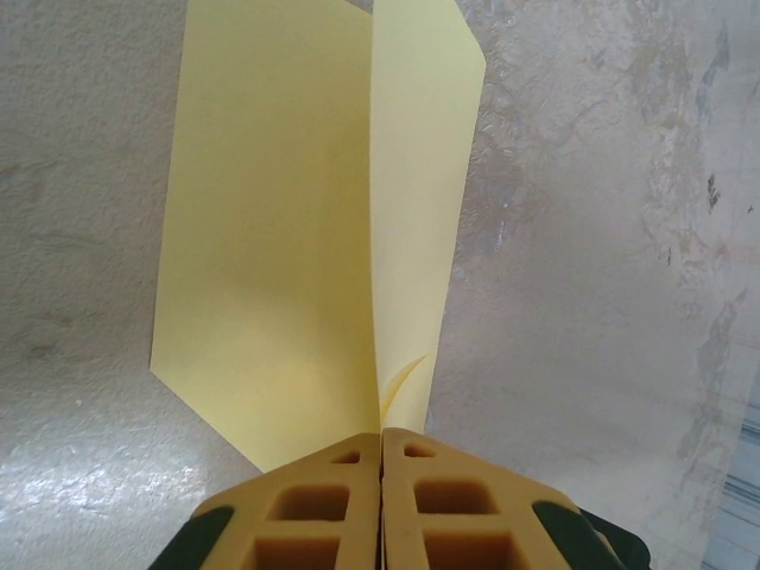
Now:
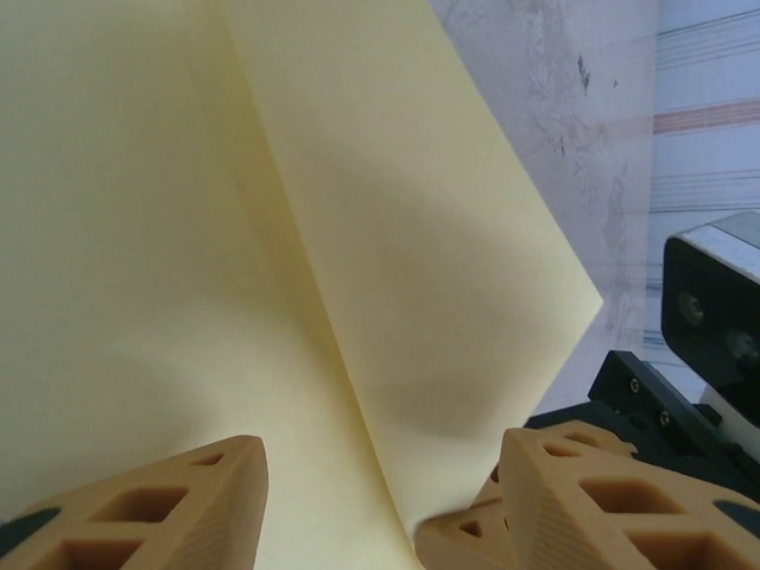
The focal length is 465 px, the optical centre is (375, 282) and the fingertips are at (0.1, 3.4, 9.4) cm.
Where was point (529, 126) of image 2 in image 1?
[635, 229]
